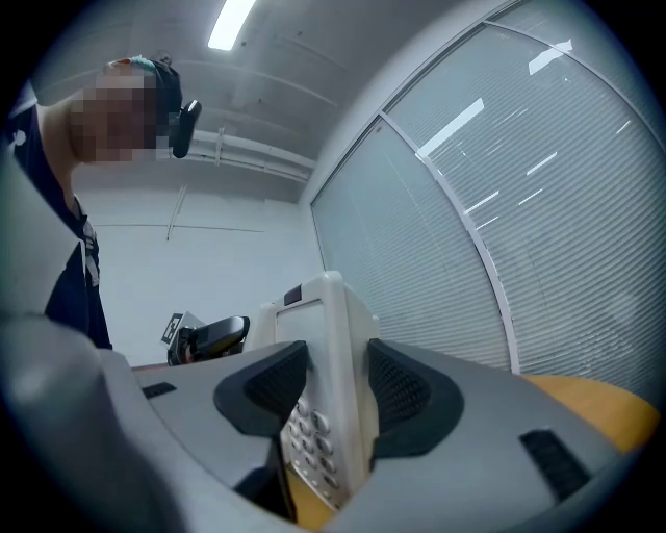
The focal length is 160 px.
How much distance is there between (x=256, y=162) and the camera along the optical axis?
4.527 ft

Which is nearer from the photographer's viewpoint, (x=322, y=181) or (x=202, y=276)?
(x=202, y=276)

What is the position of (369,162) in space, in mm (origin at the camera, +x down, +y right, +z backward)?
(-724, 256, -998)

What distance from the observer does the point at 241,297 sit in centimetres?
118.1

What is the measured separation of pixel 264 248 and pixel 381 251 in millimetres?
1125

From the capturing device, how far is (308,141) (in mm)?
1808

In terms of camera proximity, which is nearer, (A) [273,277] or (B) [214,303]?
(B) [214,303]

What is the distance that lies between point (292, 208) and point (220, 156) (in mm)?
1018

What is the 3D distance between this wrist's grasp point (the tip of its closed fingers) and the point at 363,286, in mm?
977

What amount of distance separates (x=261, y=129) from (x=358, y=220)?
6.316 feet

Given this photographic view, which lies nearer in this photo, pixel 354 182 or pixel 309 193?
pixel 354 182

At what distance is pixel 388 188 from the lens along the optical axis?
886 millimetres

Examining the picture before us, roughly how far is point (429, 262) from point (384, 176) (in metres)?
0.61

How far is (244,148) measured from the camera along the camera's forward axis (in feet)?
3.90

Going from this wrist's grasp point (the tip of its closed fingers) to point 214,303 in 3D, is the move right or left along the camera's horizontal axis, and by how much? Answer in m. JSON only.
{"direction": "left", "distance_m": 0.928}

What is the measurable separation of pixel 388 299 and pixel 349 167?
107.3 centimetres

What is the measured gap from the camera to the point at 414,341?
2.411ft

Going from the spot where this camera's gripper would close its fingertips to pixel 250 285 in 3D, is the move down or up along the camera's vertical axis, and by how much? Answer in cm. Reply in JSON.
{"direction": "down", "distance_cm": 13.3}

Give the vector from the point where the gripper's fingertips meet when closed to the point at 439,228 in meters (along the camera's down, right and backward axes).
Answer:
(-0.221, 0.504, -0.545)

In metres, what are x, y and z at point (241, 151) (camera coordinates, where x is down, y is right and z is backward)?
(-1.143, -0.933, -1.258)

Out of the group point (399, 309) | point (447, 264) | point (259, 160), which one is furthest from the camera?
point (259, 160)

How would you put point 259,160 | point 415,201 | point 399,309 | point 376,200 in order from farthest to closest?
point 259,160
point 376,200
point 399,309
point 415,201

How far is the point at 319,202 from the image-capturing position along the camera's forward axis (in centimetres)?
153.8

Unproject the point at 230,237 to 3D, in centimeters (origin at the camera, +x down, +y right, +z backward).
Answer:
(-25.3, -99.3, -134.2)

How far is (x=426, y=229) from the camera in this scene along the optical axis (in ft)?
2.33

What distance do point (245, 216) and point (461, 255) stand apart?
184.7 centimetres

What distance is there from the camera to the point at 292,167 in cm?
162.3
